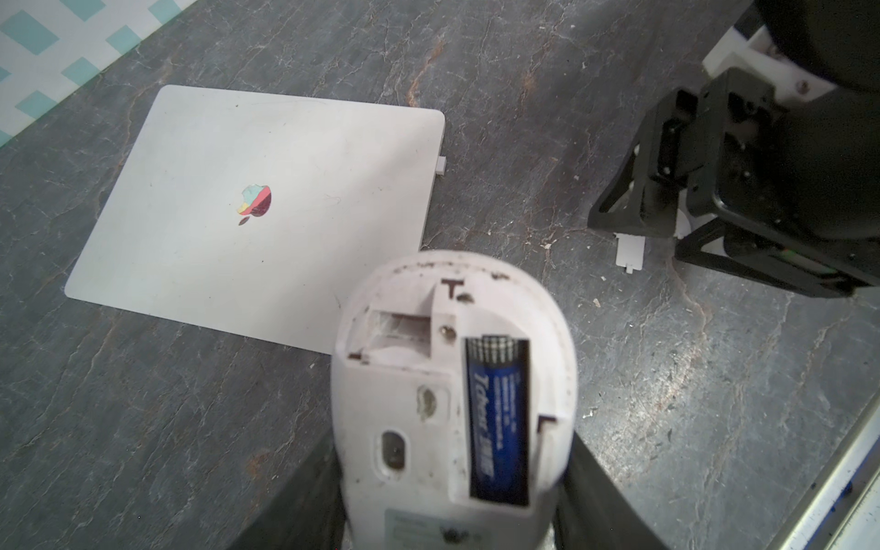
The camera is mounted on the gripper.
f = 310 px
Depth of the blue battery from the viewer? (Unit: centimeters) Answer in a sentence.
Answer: The blue battery lies at roughly 6.7cm from the camera.
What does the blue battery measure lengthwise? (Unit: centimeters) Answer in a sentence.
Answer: Measured along its longest side, the blue battery is about 3.7cm.
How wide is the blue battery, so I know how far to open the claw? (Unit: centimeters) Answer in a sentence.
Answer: The blue battery has a width of 1.3cm.
